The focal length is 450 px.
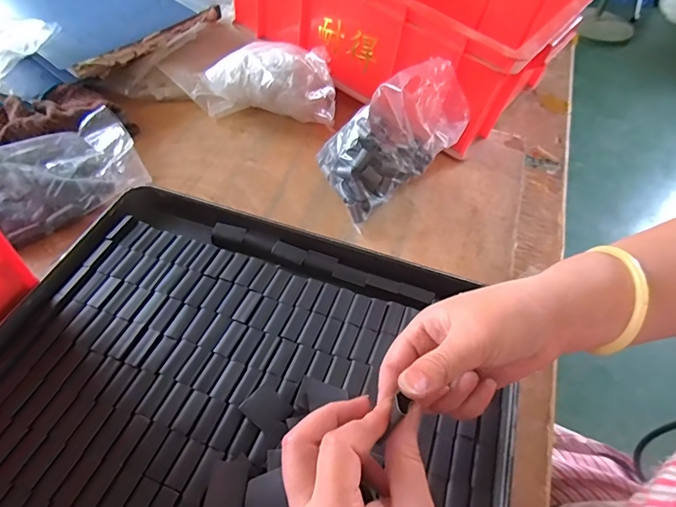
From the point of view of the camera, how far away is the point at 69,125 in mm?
498

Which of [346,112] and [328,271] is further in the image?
[346,112]

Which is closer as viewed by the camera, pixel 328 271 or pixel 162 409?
pixel 162 409

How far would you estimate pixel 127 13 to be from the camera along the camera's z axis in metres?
0.606

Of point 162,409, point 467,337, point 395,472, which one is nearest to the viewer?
point 395,472

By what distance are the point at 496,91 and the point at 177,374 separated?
41.1cm

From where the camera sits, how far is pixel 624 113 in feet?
6.264

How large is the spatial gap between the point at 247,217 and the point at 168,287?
0.330ft

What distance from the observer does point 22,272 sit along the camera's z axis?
0.366m

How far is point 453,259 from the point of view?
0.451 meters

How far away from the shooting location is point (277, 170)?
51.2cm

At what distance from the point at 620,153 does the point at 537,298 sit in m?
1.857

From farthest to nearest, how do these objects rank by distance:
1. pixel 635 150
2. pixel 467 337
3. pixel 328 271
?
pixel 635 150
pixel 328 271
pixel 467 337

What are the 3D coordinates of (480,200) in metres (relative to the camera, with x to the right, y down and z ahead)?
(0.159, -0.060, 0.502)

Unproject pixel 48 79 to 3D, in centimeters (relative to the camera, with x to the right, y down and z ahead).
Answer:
(-36.1, -21.7, 55.9)

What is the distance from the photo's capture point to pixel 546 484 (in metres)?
0.339

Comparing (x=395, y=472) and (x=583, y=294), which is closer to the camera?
(x=395, y=472)

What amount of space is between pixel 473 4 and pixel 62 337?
27.25 inches

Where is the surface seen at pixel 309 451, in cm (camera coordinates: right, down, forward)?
(-1.5, 10.2, 23.2)

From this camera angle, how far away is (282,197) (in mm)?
490

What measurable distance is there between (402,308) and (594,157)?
168.6 cm

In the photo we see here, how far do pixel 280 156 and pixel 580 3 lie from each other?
1.274ft

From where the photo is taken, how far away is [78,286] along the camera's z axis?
1.266 feet
